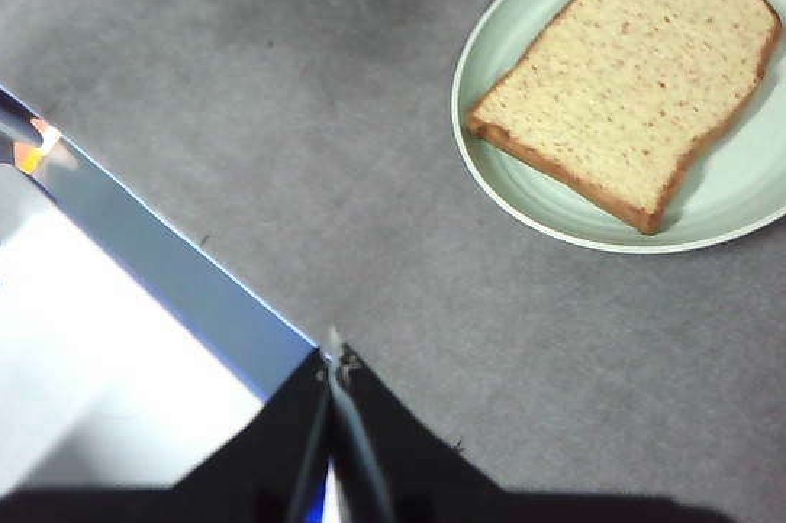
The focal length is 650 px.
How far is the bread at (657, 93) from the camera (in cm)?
34.6
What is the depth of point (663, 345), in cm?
31.7
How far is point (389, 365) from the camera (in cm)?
36.7
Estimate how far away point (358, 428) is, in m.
0.095
